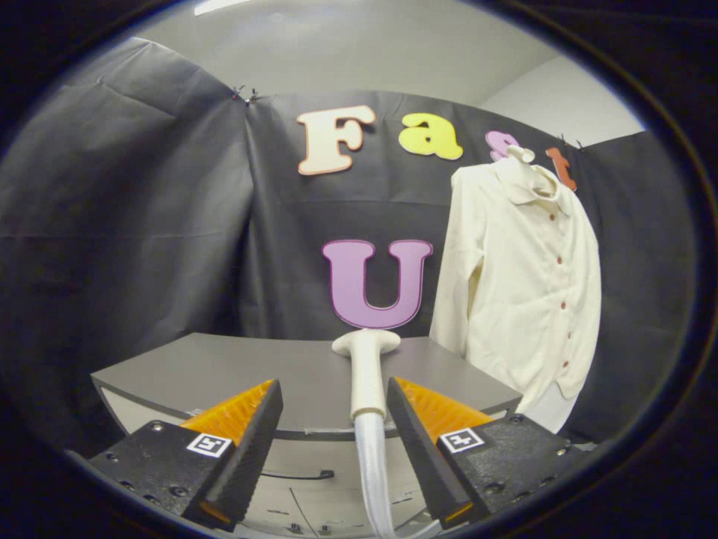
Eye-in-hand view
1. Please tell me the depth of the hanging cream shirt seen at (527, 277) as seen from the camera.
approx. 0.361m
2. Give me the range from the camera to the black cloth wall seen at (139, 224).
approx. 0.350m
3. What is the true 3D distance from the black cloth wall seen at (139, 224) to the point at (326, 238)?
approx. 0.519m
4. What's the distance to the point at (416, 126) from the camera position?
approx. 0.762m
